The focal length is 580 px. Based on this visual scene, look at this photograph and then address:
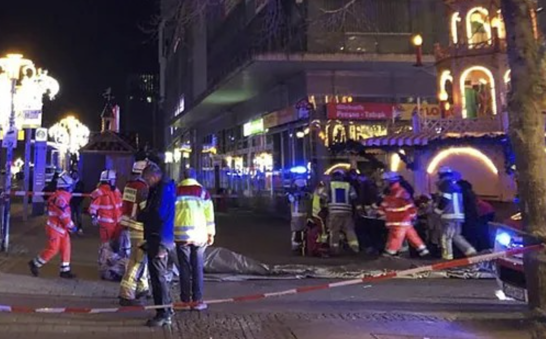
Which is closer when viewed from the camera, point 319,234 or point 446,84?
point 319,234

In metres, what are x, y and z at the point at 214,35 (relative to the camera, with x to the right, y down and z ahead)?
(-3.66, -8.43, 36.22)

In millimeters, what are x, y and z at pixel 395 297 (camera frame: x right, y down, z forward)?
(1734, 1812, 8141)

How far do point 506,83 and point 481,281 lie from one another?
368 inches

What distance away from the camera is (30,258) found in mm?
11570

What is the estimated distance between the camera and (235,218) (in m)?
21.8

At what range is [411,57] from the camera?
63.5 ft

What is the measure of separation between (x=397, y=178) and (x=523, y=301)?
5.04 meters

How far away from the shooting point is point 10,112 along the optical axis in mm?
14180

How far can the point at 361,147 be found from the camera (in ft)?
54.0

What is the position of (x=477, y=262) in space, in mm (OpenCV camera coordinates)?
(2153, 975, 6051)

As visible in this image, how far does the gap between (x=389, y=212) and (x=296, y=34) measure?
11118 mm

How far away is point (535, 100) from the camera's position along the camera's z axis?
430cm

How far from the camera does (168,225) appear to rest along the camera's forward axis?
666 cm

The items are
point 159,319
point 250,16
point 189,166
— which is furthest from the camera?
point 250,16

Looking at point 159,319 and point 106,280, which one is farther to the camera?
point 106,280

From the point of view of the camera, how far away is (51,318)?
6848 mm

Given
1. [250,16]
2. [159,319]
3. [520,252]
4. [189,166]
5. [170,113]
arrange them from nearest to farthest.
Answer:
[520,252] → [159,319] → [189,166] → [250,16] → [170,113]

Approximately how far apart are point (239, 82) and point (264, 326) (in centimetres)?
1752

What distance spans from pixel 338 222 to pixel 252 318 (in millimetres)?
5466

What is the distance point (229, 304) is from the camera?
773cm

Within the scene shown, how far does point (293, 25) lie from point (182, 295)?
15.0m

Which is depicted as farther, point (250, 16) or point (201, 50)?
point (201, 50)
